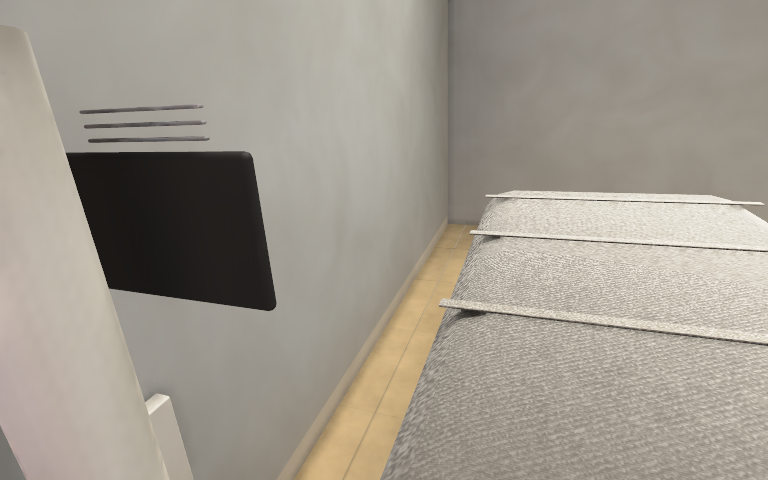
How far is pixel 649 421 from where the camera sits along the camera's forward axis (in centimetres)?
49.8

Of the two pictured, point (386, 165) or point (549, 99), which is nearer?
point (386, 165)

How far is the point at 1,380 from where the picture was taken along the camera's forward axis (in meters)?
0.305

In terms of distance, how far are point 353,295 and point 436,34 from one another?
1730 millimetres

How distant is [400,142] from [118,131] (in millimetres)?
1381

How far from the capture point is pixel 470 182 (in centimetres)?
300.0

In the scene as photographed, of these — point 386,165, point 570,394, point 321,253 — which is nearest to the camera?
point 570,394

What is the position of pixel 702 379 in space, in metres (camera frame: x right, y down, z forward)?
(0.438, 0.192, 0.561)

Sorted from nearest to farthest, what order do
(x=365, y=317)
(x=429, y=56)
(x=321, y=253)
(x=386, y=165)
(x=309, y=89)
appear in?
(x=309, y=89) → (x=321, y=253) → (x=365, y=317) → (x=386, y=165) → (x=429, y=56)

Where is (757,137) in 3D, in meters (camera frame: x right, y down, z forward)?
(2.168, -0.595, 2.369)

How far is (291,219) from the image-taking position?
1.030m

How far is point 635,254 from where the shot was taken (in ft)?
3.170

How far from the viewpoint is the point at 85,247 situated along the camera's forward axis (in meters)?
0.329

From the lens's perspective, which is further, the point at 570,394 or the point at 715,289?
the point at 715,289

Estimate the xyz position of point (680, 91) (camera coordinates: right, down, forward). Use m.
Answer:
(1.752, -0.878, 2.412)

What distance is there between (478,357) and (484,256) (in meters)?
0.435

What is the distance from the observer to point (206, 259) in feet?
1.433

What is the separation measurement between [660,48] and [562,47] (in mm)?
531

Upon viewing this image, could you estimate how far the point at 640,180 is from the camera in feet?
8.656

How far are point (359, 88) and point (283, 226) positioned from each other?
2.079 ft

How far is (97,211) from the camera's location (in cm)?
46.7

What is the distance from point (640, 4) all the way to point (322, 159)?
7.566 ft
